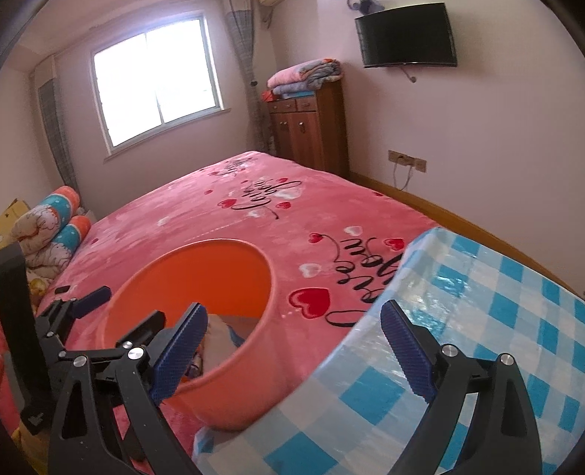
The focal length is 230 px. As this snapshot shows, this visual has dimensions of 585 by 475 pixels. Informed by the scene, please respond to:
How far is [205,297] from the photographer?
1.031 ft

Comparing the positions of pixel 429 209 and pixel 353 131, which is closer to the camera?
pixel 429 209

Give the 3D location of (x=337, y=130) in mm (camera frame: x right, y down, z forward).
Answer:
(394, -951, 1860)

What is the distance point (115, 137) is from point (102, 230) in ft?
5.014

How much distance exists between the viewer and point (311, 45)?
165.0cm

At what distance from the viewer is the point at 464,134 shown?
0.996 metres

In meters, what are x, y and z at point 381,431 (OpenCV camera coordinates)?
(0.093, 0.205, 0.164)

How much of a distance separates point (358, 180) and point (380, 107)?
756mm

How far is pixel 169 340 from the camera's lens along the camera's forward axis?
0.076 m

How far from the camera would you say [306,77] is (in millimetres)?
1462

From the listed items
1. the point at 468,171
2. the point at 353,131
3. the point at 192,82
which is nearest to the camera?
the point at 468,171

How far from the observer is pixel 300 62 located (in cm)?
190.6

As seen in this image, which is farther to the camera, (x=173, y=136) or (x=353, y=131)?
(x=173, y=136)

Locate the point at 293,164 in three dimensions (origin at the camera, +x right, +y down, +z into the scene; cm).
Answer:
(0.6, -39.7, 120.2)

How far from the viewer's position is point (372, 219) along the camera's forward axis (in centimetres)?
66.6

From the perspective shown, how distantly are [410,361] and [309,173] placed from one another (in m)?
1.016

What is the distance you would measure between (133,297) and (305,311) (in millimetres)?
329

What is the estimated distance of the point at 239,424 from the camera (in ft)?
0.637

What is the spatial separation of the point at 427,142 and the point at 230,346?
5.335ft

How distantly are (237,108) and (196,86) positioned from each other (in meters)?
0.604

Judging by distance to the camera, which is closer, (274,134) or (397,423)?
(397,423)

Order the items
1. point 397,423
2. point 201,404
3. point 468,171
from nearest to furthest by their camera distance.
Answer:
point 201,404 → point 397,423 → point 468,171

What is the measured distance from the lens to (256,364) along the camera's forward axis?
166 millimetres
